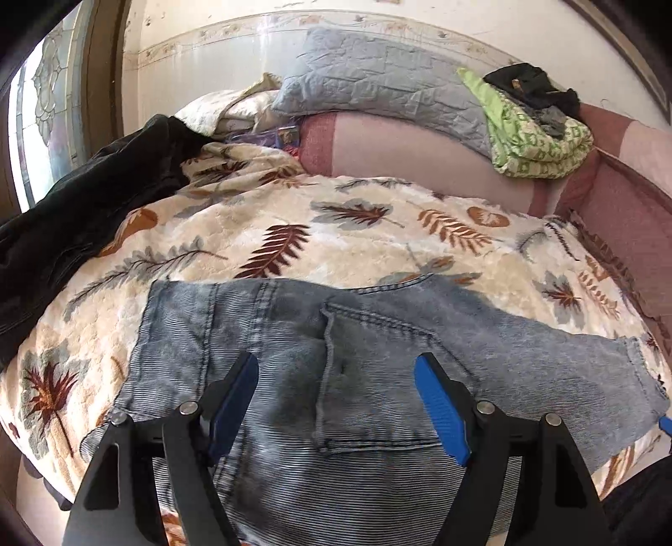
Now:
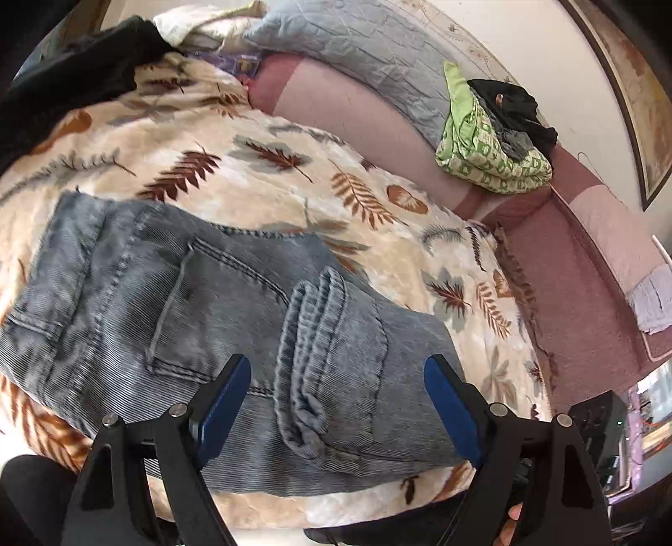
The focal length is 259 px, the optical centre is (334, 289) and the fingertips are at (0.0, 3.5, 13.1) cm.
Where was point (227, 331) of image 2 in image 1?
[391, 392]
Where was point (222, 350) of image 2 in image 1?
[391, 412]
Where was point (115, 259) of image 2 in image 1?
[242, 345]
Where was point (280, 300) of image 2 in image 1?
[432, 344]
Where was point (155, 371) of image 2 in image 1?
[330, 452]
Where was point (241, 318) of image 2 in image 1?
[400, 376]
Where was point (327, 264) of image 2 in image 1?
[460, 299]
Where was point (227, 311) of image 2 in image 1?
[384, 373]
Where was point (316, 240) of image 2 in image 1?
[439, 278]
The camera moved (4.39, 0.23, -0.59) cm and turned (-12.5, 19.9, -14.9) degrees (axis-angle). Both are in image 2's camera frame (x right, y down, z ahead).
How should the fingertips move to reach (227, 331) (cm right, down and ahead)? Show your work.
Same point in image 1: (391, 392)
Lens distortion: too large to triangulate
Depth by eye ≈ 16.9 cm
Right of the camera ≈ -7.5 cm
Down from the camera ≈ 2.9 cm
Offset = (right, down, depth) − fingertips = (-7.5, 2.9, 16.9) − (0.0, 3.5, 13.1) = (-7.5, -0.6, 3.8) cm
Between the fingers? no
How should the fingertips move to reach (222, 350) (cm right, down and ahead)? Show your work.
Same point in image 1: (391, 412)
Lens distortion: too large to triangulate
Depth by eye ≈ 15.8 cm
Right of the camera ≈ -7.5 cm
Down from the camera ≈ 4.0 cm
Offset = (right, down, depth) − fingertips = (-7.5, 4.0, 15.8) − (0.0, 3.5, 13.1) = (-7.5, 0.5, 2.7) cm
Between the fingers? no
